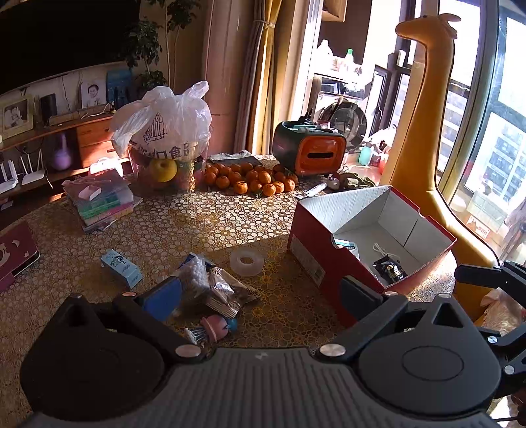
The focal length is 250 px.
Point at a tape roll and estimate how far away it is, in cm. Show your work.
Location: (247, 261)
Endpoints: (229, 261), (264, 261)
Size in the image = 264 - 229 = 35 px
Actual size ≈ 5.9 cm
Depth = focal length · actual size / size in the image = 250 · 5.9 / 35 = 42.1 cm
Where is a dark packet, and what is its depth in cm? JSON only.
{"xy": [391, 269], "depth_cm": 40.6}
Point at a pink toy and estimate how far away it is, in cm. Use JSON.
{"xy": [218, 325], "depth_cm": 29.2}
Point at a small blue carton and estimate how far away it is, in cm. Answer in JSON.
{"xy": [121, 267], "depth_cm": 33.6}
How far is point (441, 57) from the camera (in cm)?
53.2
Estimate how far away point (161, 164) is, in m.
0.502
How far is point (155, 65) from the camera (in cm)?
133.2
